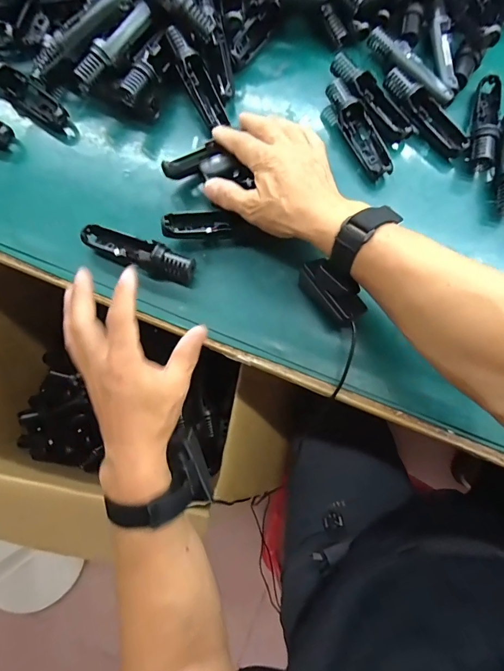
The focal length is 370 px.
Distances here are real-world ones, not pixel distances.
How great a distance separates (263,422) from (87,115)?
1.532ft

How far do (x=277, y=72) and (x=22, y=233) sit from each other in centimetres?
35.8

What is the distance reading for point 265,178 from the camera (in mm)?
340

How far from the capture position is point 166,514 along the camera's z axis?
0.32m

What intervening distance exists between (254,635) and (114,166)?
1170 millimetres

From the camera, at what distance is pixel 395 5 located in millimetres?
447

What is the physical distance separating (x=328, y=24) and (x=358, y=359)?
1.309 ft

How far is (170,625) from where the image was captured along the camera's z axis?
31.6 cm

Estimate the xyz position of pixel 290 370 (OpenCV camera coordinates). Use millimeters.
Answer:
(39, 35, 379)

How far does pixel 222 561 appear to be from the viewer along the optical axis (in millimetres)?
1057

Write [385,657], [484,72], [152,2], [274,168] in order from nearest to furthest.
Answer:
1. [385,657]
2. [274,168]
3. [152,2]
4. [484,72]

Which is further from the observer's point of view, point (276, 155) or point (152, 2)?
point (152, 2)

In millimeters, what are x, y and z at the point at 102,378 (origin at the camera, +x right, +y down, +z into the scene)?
(-125, 36, 315)

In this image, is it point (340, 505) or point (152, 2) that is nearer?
point (152, 2)

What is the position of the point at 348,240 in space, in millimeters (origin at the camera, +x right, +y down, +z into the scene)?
(79, -79, 308)

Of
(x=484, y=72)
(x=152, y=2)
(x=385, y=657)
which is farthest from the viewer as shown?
(x=484, y=72)

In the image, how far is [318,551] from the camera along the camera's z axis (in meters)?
0.50

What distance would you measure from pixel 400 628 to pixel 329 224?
32.1cm

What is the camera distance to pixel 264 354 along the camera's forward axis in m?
0.38

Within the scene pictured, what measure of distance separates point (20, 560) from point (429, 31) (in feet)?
4.42

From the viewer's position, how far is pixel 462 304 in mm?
269

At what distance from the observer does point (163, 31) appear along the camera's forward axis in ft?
1.33
